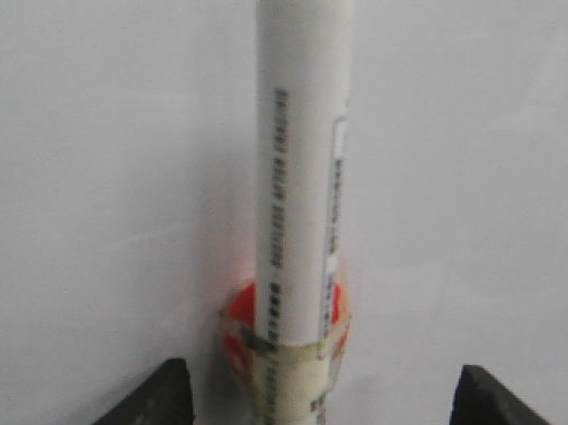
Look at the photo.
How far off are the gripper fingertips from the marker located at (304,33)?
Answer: The gap is 0.073 metres.
